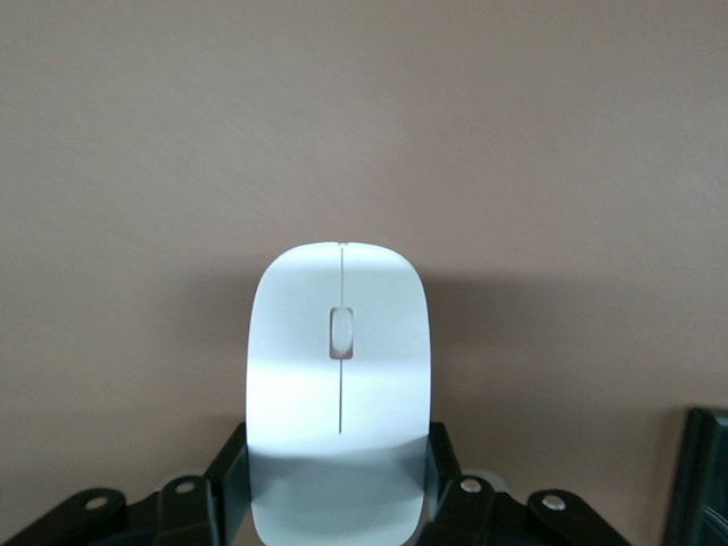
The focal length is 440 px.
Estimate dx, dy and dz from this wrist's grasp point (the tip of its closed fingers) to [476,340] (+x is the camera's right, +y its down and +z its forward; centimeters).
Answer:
(5.9, -3.4, 3.2)

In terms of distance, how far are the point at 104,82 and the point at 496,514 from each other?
7.96 inches

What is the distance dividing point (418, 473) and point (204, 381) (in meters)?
0.101

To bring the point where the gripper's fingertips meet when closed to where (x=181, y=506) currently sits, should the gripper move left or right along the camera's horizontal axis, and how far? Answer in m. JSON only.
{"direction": "left", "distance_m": 0.035}

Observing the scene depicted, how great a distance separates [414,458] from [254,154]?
13.1 cm

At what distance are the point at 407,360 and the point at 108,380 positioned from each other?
0.438 feet

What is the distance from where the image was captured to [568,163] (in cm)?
18.9

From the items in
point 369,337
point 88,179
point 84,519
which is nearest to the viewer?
point 84,519

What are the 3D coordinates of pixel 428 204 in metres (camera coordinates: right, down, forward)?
(0.026, -0.031, 0.187)

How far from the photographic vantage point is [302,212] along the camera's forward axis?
0.604 feet

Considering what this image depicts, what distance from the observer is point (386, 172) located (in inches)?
7.26

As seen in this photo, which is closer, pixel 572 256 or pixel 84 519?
pixel 84 519

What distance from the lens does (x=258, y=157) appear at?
18.0cm

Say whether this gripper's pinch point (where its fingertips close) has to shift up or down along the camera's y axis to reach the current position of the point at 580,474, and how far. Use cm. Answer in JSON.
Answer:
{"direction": "down", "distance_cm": 3.1}

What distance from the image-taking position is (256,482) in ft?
0.444

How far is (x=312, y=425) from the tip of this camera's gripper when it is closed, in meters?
0.035

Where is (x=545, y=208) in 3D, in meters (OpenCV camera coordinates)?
(0.077, -0.030, 0.191)

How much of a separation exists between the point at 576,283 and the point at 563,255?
0.014 meters

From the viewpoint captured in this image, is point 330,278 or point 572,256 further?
point 572,256

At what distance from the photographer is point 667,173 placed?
0.634 feet

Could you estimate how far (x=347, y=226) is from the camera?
18.6 cm

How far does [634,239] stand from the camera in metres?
0.196

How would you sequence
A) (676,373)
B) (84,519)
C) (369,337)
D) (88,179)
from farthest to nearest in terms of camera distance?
(676,373) > (88,179) > (369,337) > (84,519)

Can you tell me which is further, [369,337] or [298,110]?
[298,110]

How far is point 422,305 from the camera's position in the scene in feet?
0.462

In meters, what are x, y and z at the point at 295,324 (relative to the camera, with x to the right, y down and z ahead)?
(-0.022, 0.014, 0.135)

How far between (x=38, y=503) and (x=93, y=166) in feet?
0.485
